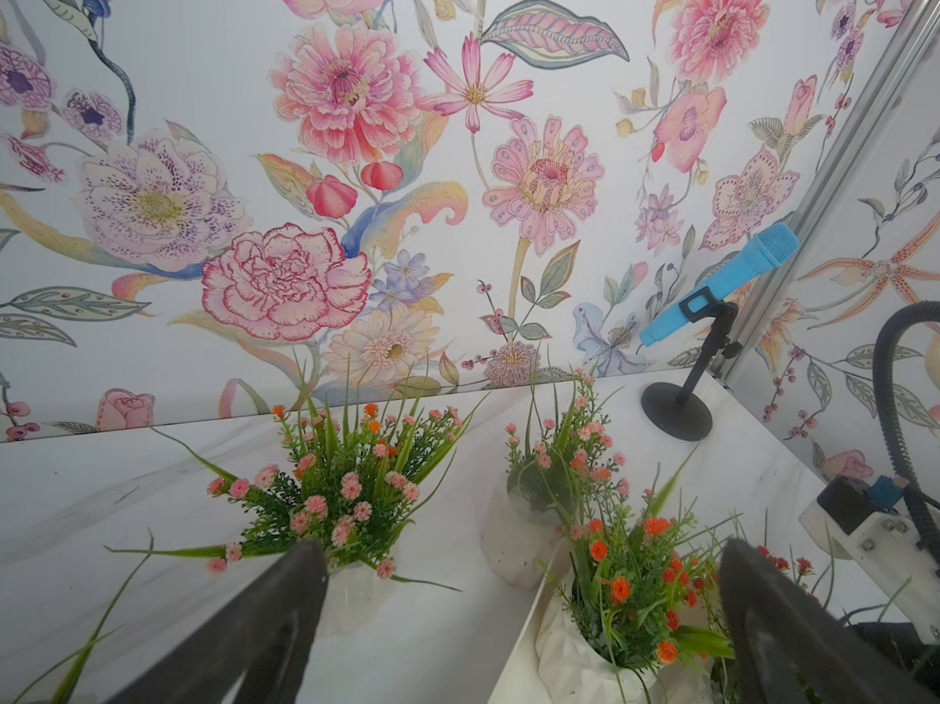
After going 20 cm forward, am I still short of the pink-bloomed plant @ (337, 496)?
No

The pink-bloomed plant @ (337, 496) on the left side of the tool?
Yes

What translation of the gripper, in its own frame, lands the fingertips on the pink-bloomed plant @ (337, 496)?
Left 11.4 cm / down 10.6 cm / forward 11.8 cm

